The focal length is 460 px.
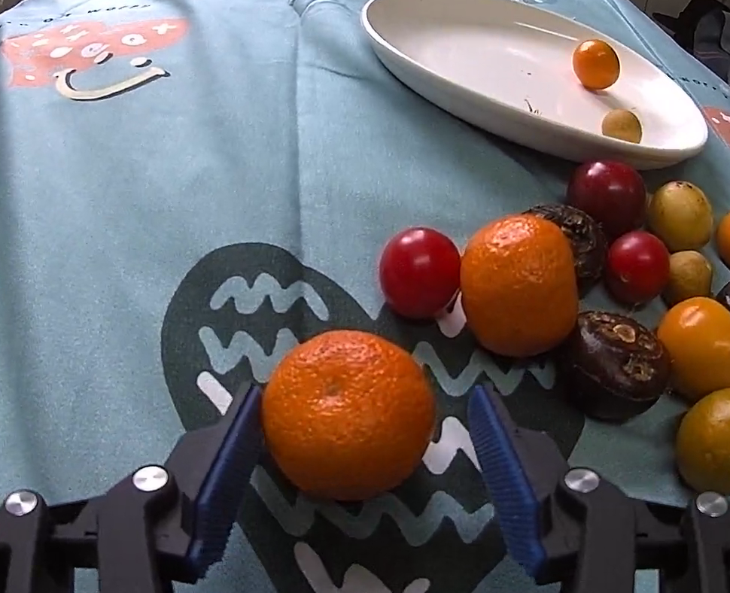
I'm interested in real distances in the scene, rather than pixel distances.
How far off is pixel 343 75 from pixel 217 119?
3.48 inches

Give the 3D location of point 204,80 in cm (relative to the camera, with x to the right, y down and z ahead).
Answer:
(-9.5, -12.6, 23.9)

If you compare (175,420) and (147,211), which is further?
(147,211)

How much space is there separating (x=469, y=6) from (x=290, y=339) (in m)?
0.347

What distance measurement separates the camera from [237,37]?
0.908 ft

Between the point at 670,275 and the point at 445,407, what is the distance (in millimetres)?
123

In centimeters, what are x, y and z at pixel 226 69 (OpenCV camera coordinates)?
(-8.5, -13.7, 24.9)

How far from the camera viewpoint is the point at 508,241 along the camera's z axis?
0.447 feet

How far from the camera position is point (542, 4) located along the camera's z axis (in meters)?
0.405

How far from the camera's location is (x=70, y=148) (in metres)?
0.186

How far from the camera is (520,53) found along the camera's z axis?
325mm

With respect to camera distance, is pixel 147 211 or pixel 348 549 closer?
pixel 348 549

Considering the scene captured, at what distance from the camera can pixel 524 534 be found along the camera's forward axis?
0.073 meters

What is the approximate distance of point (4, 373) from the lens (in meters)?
0.118

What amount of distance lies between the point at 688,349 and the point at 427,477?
102 mm

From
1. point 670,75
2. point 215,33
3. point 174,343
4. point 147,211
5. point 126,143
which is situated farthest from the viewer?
point 670,75

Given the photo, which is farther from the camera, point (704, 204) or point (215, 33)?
point (215, 33)

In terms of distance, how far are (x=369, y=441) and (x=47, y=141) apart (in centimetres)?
21.2

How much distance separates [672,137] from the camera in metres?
0.256

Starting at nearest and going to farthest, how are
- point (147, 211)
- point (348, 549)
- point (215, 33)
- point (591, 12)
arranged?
point (348, 549) < point (147, 211) < point (215, 33) < point (591, 12)

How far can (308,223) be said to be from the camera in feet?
0.591

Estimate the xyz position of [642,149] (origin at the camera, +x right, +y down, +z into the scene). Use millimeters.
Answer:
(141, -73, 195)

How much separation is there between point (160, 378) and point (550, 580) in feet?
0.389
